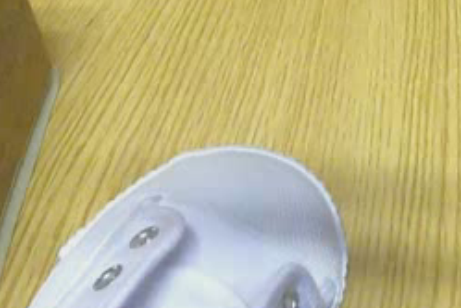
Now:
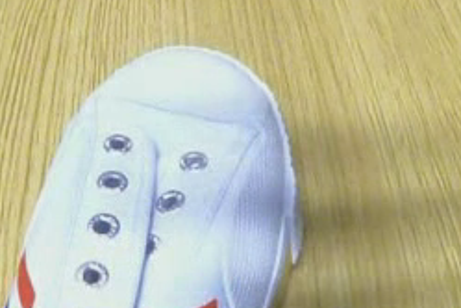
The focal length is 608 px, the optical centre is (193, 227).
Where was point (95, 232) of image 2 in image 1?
out of view
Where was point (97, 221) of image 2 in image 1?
out of view
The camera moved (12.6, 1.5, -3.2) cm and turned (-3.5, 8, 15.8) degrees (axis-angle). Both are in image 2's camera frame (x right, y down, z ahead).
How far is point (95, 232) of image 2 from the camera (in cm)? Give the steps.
Match in image 1: out of view, so can't triangulate
Estimated depth ≈ 16.9 cm
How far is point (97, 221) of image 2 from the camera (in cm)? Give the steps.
Match in image 1: out of view, so can't triangulate
Estimated depth ≈ 17.1 cm
